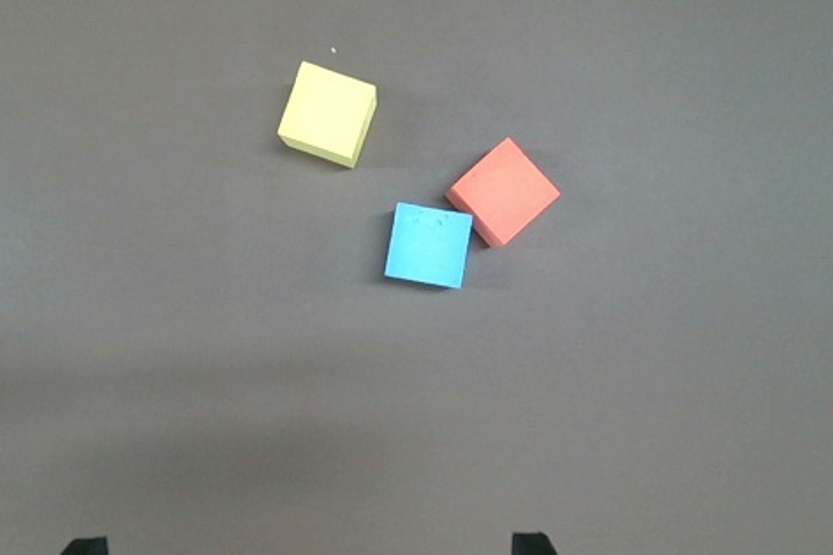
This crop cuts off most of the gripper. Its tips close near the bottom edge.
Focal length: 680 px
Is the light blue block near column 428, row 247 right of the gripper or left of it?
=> right
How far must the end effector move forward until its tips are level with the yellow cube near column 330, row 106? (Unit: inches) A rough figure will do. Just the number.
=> 15
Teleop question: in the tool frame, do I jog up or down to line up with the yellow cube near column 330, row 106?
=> up
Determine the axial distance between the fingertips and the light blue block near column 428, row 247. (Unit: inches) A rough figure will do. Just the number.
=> 15
